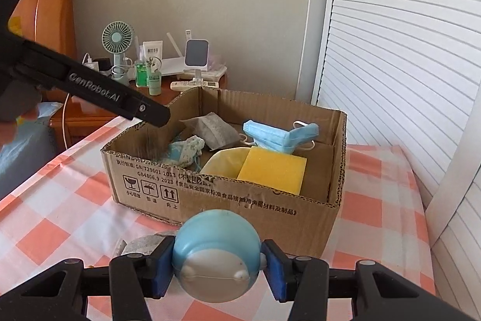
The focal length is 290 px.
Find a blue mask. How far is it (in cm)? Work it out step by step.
Pixel: (267, 137)
Edge pixels: (250, 137), (316, 137)
Apparent size = 316 − 250 = 66 px
Real size ≈ 9.2 cm
Depth = focal length × real size ÷ apparent size = 290 × 9.2 ÷ 66 = 40.4 cm
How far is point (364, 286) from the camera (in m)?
0.074
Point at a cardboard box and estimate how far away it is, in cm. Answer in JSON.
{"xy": [168, 193], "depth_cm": 29.6}
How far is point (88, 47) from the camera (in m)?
0.937
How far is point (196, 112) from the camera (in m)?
0.496
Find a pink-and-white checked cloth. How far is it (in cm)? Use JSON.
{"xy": [65, 213], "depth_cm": 32.9}
